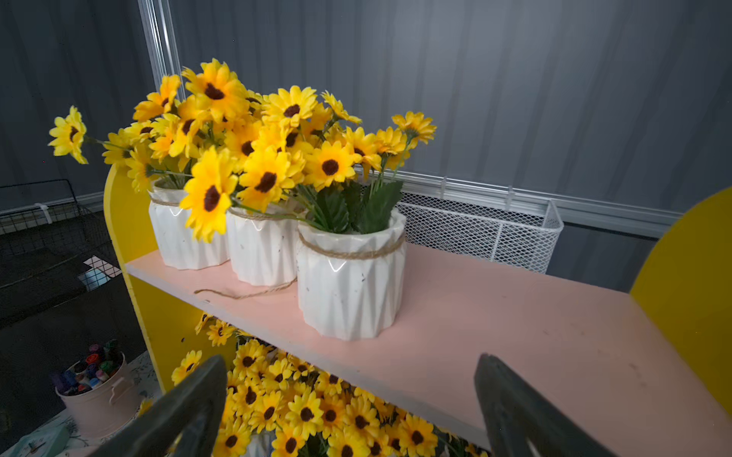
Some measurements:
Operator: Along the line the hand is pointing, how far ahead of the fingertips does the white ribbed sunflower pot @ (263, 238) lie? (Unit: centimeters)
Robot: 13.5 cm.
Operator: Which way should the end effector shift to line up with the white ribbed sunflower pot @ (263, 238), left or right?
Robot: Left.
